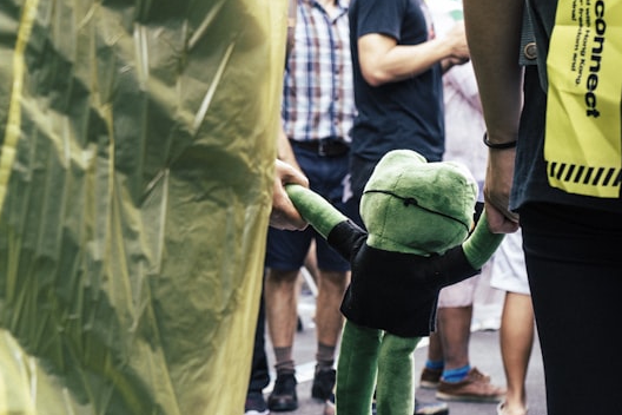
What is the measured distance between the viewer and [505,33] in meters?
2.18

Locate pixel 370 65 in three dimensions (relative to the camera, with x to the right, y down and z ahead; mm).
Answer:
(202, -482, 5047)

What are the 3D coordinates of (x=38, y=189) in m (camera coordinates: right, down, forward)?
(-0.28, -0.02, 1.56)

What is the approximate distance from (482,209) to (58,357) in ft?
3.59

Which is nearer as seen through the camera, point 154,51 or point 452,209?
point 154,51

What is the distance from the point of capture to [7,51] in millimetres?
1561

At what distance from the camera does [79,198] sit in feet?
5.13

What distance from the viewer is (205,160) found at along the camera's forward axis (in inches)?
64.5

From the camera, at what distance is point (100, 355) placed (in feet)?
5.20

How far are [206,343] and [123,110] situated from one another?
278 mm

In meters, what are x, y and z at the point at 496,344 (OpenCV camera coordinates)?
(0.92, 0.68, 7.33)

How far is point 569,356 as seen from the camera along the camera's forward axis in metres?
1.96

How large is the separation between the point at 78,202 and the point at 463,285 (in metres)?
4.15

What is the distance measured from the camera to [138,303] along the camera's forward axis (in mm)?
1598

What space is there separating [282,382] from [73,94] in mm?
4055

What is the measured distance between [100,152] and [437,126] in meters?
3.77

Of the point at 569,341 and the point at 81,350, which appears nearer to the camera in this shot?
the point at 81,350

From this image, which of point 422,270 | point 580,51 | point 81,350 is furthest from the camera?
point 422,270

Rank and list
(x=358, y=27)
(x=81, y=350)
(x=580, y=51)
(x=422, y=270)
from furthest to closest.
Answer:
(x=358, y=27) → (x=422, y=270) → (x=580, y=51) → (x=81, y=350)

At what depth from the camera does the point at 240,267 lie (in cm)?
169

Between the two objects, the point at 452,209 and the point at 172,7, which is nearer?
the point at 172,7

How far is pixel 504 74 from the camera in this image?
2216mm

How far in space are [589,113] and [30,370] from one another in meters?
0.80
